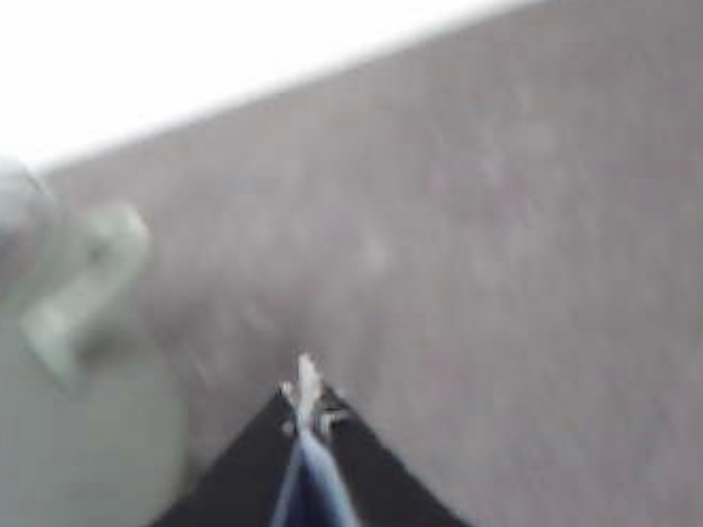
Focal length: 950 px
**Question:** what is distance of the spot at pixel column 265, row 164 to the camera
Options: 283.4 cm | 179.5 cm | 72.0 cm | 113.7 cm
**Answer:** 72.0 cm

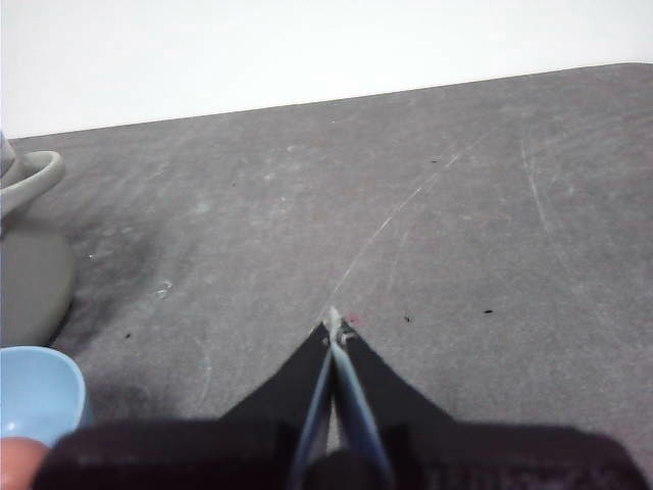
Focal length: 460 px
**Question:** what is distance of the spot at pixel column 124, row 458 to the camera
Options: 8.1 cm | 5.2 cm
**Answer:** 5.2 cm

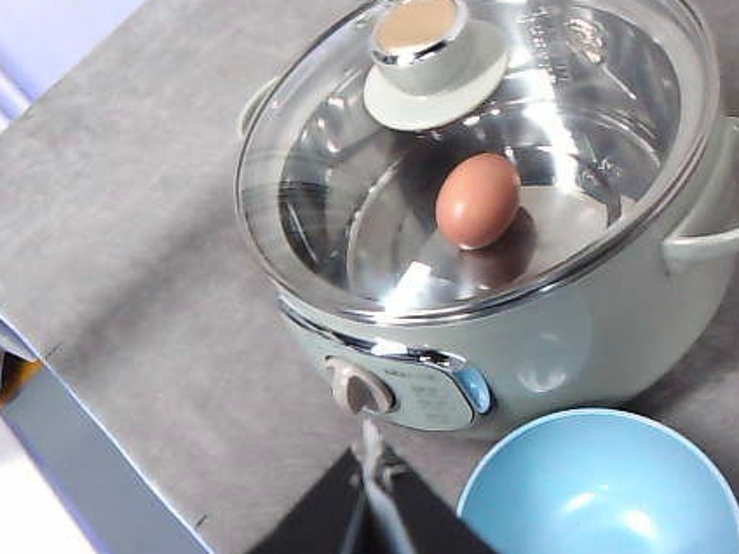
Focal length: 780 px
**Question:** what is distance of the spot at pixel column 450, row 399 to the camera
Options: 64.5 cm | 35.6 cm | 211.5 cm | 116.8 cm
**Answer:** 35.6 cm

